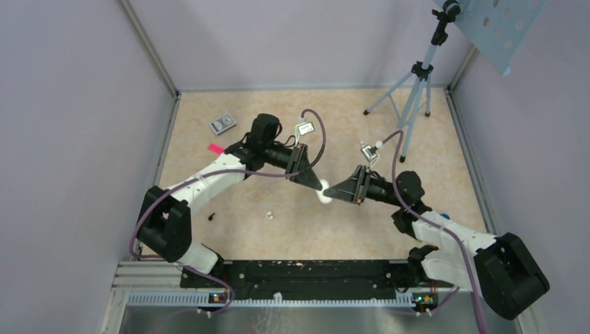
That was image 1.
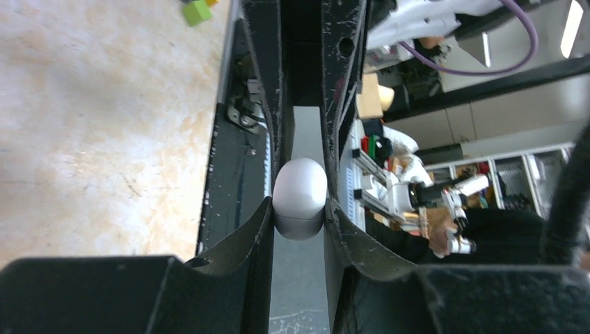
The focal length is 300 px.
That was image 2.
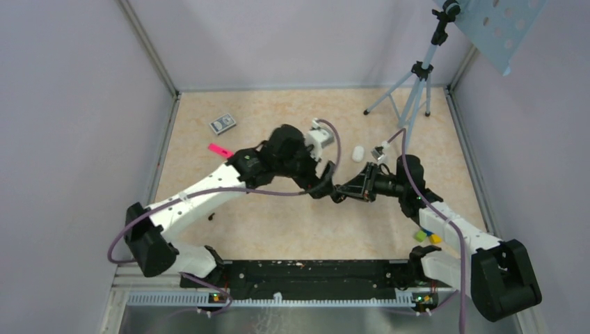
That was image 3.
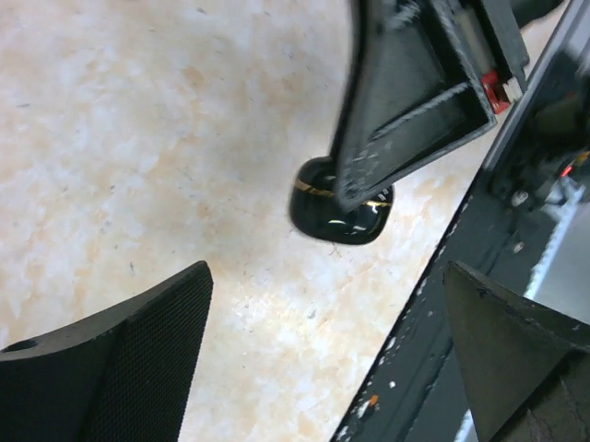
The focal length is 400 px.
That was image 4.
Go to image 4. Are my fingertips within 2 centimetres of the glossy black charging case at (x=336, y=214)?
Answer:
No.
